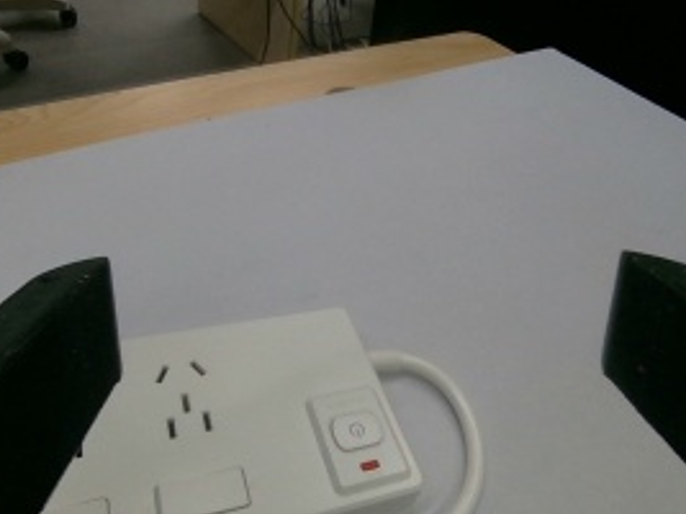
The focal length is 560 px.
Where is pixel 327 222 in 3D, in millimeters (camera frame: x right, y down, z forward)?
(-10, -21, 331)

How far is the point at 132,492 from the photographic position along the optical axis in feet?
0.58

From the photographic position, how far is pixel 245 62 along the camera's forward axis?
6.049ft

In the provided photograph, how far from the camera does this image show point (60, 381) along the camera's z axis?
77 millimetres

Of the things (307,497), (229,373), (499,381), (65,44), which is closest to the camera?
(307,497)

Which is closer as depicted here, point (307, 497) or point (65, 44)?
point (307, 497)

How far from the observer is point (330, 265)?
30.5cm

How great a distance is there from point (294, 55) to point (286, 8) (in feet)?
0.52

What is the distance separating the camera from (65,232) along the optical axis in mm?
288

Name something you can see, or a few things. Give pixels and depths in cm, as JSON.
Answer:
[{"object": "power strip", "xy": [235, 427], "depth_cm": 20.0}]

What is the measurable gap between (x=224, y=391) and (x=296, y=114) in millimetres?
260

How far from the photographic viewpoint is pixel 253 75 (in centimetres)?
48.9

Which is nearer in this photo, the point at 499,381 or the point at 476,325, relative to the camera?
the point at 499,381

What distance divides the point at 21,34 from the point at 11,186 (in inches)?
71.77

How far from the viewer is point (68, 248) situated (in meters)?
0.28

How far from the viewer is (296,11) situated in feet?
5.51

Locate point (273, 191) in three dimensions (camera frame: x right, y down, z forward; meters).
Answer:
(-0.044, -0.041, 0.344)

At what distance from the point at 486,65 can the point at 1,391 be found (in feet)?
1.79
